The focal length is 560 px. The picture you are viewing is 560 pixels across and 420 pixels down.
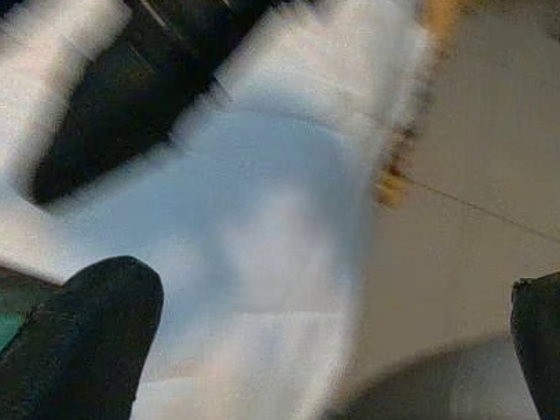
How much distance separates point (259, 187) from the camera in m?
0.29

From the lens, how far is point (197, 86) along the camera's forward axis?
0.16 meters

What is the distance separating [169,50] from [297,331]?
15.0cm

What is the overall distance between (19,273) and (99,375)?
6.43 inches

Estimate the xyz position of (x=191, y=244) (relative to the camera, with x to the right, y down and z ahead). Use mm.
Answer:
(-39, 16, 253)

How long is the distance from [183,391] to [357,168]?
165mm

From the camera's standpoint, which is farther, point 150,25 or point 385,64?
point 385,64

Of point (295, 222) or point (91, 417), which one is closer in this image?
point (91, 417)

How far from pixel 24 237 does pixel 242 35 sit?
0.430 feet

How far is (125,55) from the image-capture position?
149 millimetres

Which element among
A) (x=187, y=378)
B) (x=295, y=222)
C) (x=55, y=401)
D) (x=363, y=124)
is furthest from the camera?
(x=363, y=124)

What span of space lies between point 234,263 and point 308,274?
39 mm

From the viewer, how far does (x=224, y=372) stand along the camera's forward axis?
0.23 m

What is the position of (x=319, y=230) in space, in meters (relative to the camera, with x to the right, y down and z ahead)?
(0.021, 0.011, 0.291)

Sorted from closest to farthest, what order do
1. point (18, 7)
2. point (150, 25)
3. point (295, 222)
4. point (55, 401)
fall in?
1. point (55, 401)
2. point (150, 25)
3. point (18, 7)
4. point (295, 222)

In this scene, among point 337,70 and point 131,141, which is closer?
point 131,141

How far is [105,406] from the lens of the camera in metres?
0.08

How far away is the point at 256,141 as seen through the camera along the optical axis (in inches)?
11.87

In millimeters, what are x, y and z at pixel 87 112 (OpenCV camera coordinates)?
(-50, -25, 149)

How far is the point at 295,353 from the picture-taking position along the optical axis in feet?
0.83

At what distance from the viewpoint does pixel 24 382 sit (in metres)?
0.06

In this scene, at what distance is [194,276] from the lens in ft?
0.81

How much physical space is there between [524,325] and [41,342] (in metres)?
0.08
